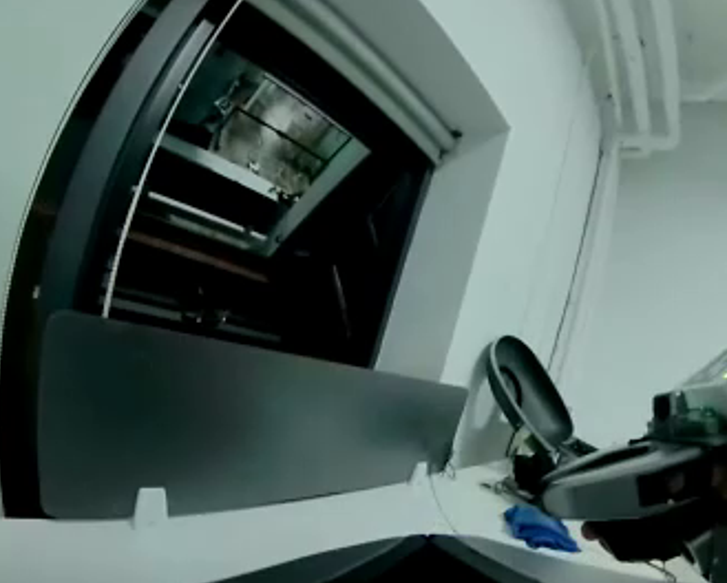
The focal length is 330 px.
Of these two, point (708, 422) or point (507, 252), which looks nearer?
point (708, 422)

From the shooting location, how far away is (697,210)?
1.512 m

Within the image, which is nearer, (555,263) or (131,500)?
(131,500)

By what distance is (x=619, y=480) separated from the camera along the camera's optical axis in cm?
13.5

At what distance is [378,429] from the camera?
58.5 cm

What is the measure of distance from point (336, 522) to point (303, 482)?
3.42 inches

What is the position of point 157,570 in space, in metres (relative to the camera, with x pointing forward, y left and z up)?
(0.267, 0.248, -0.287)

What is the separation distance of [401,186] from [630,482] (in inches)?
42.43

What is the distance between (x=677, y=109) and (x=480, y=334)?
1.900m

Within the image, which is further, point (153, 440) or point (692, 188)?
point (692, 188)

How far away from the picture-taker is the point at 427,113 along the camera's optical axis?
3.117 ft

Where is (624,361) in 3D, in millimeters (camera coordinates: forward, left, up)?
(1573, -1542, -350)

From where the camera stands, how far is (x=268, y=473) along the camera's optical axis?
45.0cm

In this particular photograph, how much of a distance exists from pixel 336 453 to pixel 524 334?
1.028m

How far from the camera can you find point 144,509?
0.331 m

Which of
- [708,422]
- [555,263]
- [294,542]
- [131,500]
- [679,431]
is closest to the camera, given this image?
[708,422]

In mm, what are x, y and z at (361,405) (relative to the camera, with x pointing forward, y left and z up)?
(552, 8, -194)

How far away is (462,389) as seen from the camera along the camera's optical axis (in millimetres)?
754

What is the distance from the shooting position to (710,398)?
0.457 ft

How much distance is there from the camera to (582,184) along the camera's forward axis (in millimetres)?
1605

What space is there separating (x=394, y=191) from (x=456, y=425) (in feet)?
2.527

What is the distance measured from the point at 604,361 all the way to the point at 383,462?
1767mm

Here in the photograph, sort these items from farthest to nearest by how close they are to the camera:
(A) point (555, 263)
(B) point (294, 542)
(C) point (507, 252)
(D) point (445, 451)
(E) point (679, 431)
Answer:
1. (A) point (555, 263)
2. (C) point (507, 252)
3. (D) point (445, 451)
4. (B) point (294, 542)
5. (E) point (679, 431)
